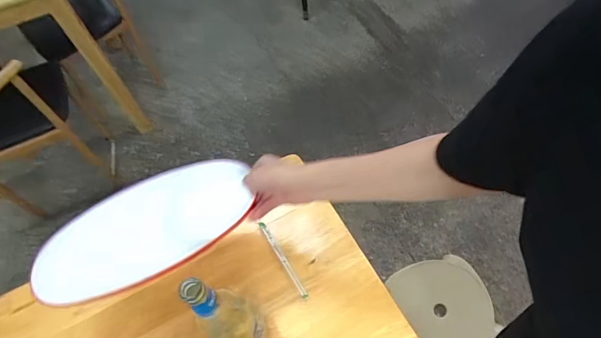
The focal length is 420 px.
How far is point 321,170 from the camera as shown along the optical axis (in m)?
0.571

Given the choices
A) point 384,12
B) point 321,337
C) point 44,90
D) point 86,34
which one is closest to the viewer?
point 321,337

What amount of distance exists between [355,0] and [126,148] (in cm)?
140.3

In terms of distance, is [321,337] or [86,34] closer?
[321,337]

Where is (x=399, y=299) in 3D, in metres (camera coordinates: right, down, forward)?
(0.246, 0.321, 0.997)

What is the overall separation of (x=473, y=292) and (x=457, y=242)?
1.767 feet

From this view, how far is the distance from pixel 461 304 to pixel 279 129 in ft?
4.203

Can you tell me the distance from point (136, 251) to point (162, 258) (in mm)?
45

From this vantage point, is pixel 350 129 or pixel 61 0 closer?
pixel 61 0

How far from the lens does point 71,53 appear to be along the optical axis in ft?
6.036

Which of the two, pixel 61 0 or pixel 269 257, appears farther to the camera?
pixel 61 0

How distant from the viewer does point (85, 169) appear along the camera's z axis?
6.189 feet

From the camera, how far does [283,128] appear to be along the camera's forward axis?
80.52 inches

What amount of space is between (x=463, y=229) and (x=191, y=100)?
1.391 meters

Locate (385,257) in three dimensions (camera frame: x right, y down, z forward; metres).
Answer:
(0.323, 0.335, 1.534)

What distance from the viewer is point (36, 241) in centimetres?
173.1

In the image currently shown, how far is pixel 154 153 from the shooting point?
6.587ft

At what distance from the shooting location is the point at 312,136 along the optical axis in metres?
2.061

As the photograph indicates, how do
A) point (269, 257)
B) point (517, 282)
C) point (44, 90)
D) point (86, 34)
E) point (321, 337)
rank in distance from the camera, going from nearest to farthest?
point (321, 337) → point (269, 257) → point (517, 282) → point (86, 34) → point (44, 90)

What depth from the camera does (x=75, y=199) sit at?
6.154 ft

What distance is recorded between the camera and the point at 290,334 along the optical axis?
0.700 meters

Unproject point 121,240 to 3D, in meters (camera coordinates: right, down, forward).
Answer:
(-0.302, 0.122, 0.729)

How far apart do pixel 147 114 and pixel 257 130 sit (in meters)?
0.539
